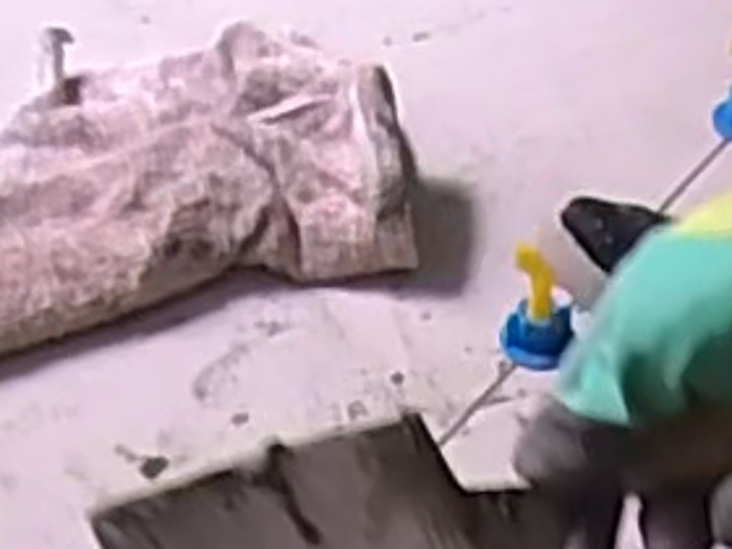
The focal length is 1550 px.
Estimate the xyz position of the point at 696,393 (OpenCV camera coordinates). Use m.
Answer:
(0.082, 0.029, 0.379)

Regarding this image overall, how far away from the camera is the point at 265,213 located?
27.64 inches

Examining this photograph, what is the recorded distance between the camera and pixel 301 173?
0.71m

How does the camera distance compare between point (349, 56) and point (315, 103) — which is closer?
point (315, 103)

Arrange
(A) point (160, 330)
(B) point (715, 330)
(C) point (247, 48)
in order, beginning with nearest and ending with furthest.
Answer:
(B) point (715, 330)
(A) point (160, 330)
(C) point (247, 48)

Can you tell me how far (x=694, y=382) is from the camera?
1.231 ft

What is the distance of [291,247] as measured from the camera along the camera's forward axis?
70.3cm

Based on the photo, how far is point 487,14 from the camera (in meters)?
0.86

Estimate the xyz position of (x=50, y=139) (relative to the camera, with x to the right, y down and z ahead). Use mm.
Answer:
(-148, -63, 763)

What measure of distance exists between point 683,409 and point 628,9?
0.51 metres

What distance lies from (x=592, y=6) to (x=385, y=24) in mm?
114

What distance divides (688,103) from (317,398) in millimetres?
269

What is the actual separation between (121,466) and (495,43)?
32.9 cm

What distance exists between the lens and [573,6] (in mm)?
856

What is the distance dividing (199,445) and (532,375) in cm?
14.4

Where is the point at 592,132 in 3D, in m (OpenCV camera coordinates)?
(0.114, -0.072, 0.784)

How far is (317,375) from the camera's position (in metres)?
0.67

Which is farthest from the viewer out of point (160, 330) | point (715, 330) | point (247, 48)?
point (247, 48)

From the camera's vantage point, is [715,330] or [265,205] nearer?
[715,330]

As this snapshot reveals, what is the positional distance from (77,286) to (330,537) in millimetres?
279

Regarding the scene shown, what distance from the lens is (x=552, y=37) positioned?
2.743 feet

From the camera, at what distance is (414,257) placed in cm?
70.3
